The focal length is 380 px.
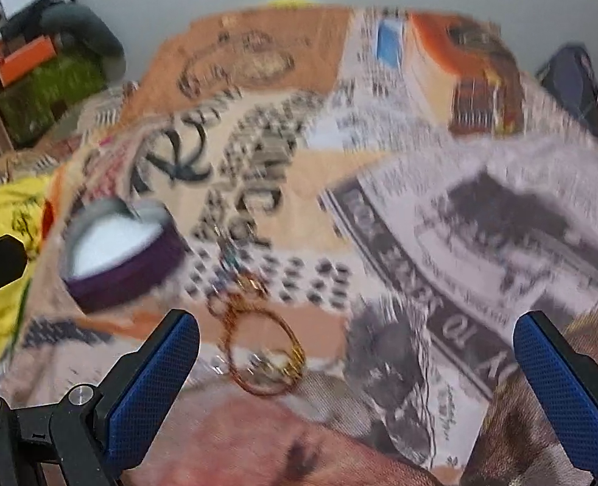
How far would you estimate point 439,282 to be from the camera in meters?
0.244

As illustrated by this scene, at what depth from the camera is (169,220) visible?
275 millimetres

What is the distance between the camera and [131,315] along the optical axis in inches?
9.92

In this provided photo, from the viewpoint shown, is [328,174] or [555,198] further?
[328,174]

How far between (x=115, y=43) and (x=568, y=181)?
1.915m

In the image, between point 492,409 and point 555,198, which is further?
point 555,198

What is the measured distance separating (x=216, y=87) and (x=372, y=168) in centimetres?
44.9

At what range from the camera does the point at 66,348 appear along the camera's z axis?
0.235 m

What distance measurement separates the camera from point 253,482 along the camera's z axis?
0.547 feet

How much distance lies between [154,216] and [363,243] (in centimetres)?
16.9

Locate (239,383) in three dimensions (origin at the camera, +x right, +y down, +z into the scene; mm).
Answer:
(-37, 84, 214)

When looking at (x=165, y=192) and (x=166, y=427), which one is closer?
(x=166, y=427)

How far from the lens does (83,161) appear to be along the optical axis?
0.586 m

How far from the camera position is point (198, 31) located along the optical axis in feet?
2.393

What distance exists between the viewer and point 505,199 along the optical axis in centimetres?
26.9

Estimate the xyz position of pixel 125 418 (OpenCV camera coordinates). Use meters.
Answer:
(-0.041, 0.041, 0.073)

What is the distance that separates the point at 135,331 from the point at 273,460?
0.130 metres
